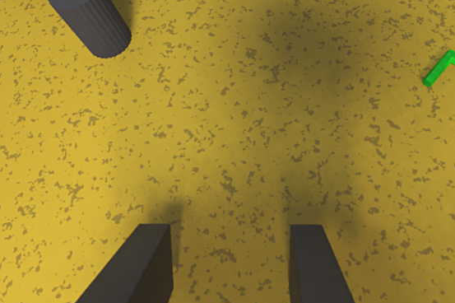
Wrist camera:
To point the jaws dead-on at the cap at pixel (90, 14), how much should they move horizontally and vertically in the gripper's frame in mm? Return JSON. Positive means right and up. Answer: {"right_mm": -58, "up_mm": 75}
20 millimetres forward along the gripper axis — would that still leave it short of the cap at pixel (90, 14)? Return JSON. Answer: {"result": true}
If the gripper moves 20 millimetres in the direction it points, is it still short of the point at (180, 120), or not? Return JSON. Answer: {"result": true}
Do we move right or left to line up with the point at (180, 120)? Return JSON. Answer: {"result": "left"}
